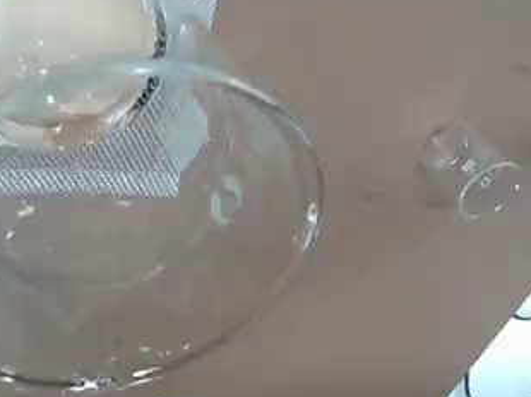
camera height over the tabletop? It's 353 millimeters up.
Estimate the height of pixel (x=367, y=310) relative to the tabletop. Its height is 0 millimeters.
